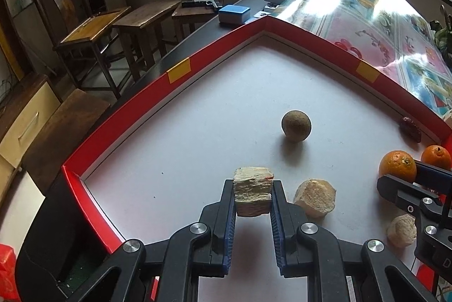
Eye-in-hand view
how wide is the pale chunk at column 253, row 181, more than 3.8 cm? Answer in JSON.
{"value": false}

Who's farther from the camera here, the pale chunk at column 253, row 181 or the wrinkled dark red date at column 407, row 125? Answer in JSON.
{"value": "wrinkled dark red date"}

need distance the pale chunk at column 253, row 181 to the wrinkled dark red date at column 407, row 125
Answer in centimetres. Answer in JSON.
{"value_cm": 17.6}

